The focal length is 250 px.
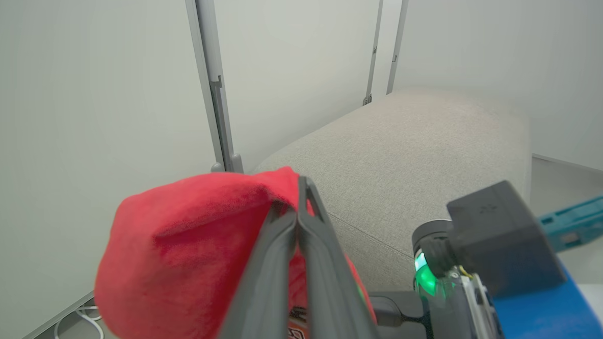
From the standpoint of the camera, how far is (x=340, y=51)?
3.753 feet

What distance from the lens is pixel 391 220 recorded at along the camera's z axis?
0.42 metres

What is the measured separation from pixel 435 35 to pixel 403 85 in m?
0.29

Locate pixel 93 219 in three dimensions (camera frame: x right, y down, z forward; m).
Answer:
(-0.478, 0.116, 0.561)

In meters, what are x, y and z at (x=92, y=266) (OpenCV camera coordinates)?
(-0.507, 0.237, 0.589)

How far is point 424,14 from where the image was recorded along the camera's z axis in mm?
1193

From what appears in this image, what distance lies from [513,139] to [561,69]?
25.76 inches

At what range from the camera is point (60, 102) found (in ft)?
1.47

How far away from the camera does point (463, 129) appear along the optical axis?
69.7cm

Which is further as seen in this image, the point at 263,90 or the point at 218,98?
the point at 263,90

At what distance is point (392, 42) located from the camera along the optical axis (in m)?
1.33

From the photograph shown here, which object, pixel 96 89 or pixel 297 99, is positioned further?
pixel 297 99

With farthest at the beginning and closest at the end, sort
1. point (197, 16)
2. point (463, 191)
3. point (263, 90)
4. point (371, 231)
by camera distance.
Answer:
point (263, 90) → point (197, 16) → point (463, 191) → point (371, 231)

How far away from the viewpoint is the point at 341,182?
499mm

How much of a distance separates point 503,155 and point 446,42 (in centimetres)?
87.1

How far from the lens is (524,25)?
98.2cm

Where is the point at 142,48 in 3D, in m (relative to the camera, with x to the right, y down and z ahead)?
(-0.347, -0.264, 0.531)

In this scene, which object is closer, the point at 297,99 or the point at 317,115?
the point at 297,99

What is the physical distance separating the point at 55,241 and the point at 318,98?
39.29 inches

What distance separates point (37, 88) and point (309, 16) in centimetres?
80.6

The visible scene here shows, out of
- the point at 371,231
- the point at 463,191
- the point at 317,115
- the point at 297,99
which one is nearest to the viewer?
the point at 371,231

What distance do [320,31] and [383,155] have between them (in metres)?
0.67

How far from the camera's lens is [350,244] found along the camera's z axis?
42.6 cm
